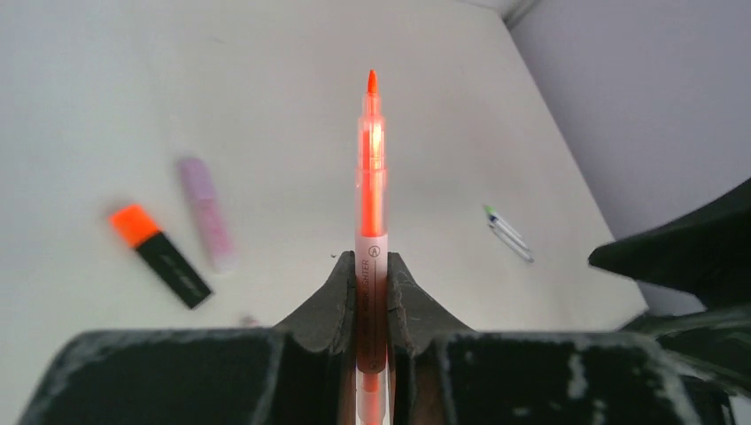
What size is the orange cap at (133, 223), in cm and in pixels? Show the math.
Real size ~ 3.3 cm
Opposite edges: (122, 210), (146, 239)
Size in the image = sqrt((146 - 122)**2 + (239 - 210)**2) = 38 px
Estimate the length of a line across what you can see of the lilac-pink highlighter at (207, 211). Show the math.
Real size ~ 12.1 cm
Opposite edges: (188, 157), (228, 271)
Size in the image = sqrt((228 - 188)**2 + (271 - 157)**2) = 121 px
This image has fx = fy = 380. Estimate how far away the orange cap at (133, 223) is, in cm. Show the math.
Depth = focal length * real size / size in the image = 380 * 3.3 / 38 = 33.0 cm
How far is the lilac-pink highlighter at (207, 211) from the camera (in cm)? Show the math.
Depth = focal length * real size / size in the image = 380 * 12.1 / 121 = 38.0 cm
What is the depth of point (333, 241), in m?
0.436
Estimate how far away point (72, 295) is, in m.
0.300
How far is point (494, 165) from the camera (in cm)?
64.5
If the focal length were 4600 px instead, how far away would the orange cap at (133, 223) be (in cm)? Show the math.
Depth = focal length * real size / size in the image = 4600 * 3.3 / 38 = 399.5 cm
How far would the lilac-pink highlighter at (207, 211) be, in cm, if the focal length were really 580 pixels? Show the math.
Depth = focal length * real size / size in the image = 580 * 12.1 / 121 = 58.0 cm
